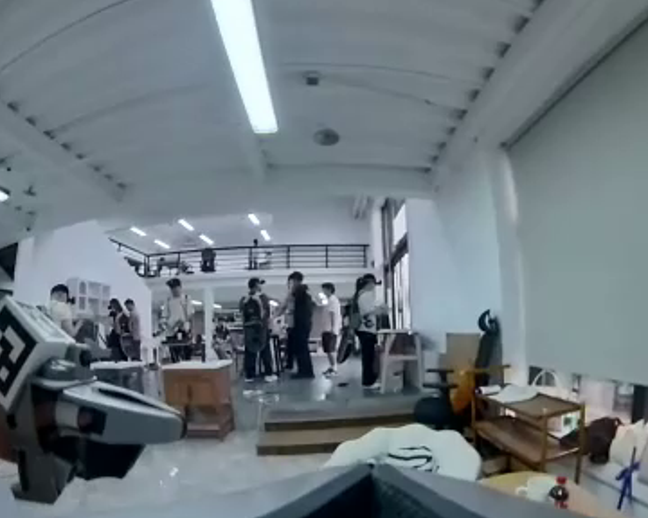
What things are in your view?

I can see a group of people, steps, a wooden cabinet, a wooden shelf cart, a bottle with a red cap or label, a railing and ceiling lights.

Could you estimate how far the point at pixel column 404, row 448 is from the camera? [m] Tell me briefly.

The depth is 1.27 m.

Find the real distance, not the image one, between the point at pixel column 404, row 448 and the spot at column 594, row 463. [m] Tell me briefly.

Around 1.05 m, point to point.

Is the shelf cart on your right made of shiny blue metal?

No, the shelf cart on the right is brown and looks wooden.

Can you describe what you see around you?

I'm in a bright indoor space with white walls, a long ceiling light and a railed upper level at the back. Several people are standing around on a raised floor reached by steps. Closer to me are a wooden cart with shelves, a white rounded seat or cushion-like item and part of a grey and black gripper.

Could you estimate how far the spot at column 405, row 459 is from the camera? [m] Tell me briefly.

It's roughly 1.19 m from the lens.

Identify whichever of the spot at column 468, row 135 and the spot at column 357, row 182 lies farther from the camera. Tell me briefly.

The spot at column 357, row 182 is deeper.

